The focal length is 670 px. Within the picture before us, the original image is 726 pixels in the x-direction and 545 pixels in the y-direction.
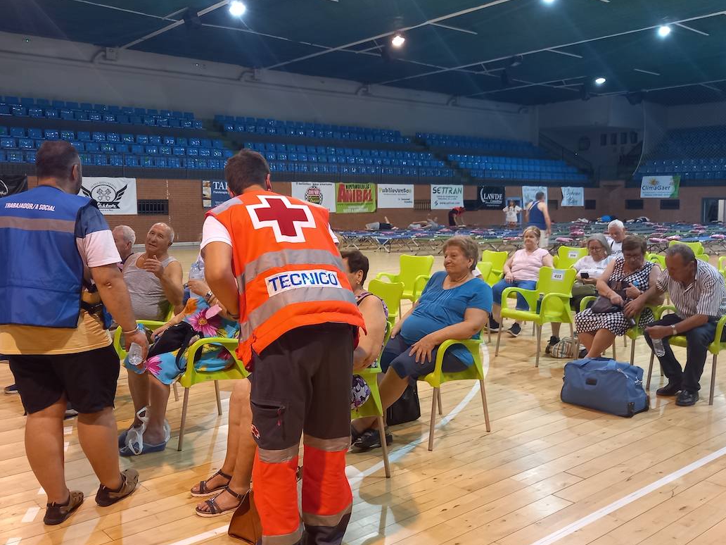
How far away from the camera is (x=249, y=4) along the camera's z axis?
15.4 meters

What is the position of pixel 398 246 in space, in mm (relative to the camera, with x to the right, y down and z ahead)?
(1060, -794, 20120)

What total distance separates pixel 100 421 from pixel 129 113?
18745 millimetres

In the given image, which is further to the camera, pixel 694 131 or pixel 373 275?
pixel 694 131

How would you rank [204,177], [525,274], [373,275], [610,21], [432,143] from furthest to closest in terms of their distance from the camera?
1. [432,143]
2. [204,177]
3. [610,21]
4. [373,275]
5. [525,274]

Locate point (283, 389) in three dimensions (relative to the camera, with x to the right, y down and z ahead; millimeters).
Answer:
(-286, 416, 2416)

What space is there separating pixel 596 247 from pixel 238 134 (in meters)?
17.7

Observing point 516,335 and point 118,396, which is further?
point 516,335

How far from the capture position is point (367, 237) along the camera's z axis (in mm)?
20327

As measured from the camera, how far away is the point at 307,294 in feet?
7.89

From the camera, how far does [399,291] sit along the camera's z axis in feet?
16.7

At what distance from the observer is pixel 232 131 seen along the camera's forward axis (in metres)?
22.2

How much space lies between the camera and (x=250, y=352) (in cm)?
246

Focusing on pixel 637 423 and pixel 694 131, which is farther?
pixel 694 131

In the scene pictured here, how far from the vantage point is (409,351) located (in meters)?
3.97

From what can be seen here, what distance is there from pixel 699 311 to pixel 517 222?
17.7m

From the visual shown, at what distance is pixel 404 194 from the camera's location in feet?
80.3

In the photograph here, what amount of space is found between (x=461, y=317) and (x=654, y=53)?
20.0 metres

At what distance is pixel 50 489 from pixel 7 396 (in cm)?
229

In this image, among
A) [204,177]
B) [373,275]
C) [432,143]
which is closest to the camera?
[373,275]

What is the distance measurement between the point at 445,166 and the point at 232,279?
2483cm

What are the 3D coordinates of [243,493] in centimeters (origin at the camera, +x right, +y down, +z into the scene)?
(-57, 105, 322)

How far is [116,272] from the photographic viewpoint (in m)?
2.96
